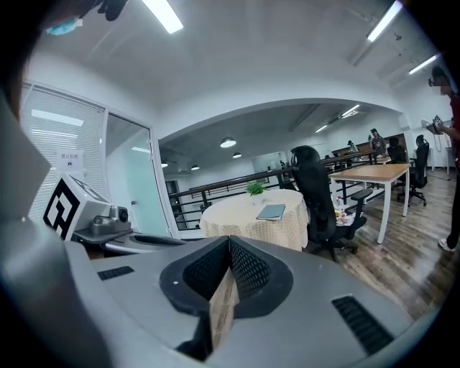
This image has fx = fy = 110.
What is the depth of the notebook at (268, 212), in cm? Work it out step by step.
Real span ≈ 15.4 cm
Endpoints: (260, 212), (284, 212)
Apparent span = 284 - 260 = 24 px
Depth = focal length × real span / apparent span = 110 × 15.4 / 24 = 70.6 cm
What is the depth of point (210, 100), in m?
1.69
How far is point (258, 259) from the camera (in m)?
0.07
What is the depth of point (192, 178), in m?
6.00
